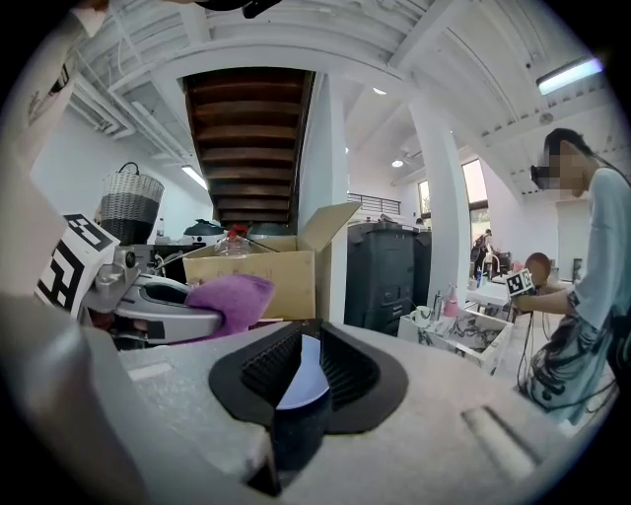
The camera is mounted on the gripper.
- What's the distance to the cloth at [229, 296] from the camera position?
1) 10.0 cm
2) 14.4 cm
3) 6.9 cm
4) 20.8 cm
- 2
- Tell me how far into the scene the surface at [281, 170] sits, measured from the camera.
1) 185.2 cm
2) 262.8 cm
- 1
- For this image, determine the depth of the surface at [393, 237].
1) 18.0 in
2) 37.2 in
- 2
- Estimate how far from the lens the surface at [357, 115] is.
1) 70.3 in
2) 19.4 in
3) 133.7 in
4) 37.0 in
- 1
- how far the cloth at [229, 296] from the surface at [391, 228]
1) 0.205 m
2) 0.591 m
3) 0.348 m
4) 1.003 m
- 4
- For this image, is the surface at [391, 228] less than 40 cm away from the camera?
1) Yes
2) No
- 2
